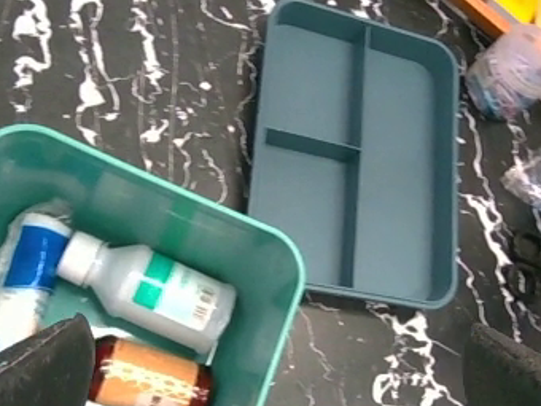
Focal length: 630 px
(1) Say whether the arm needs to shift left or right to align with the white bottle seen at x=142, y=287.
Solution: left
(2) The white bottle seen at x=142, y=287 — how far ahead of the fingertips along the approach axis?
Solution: 13.0 cm
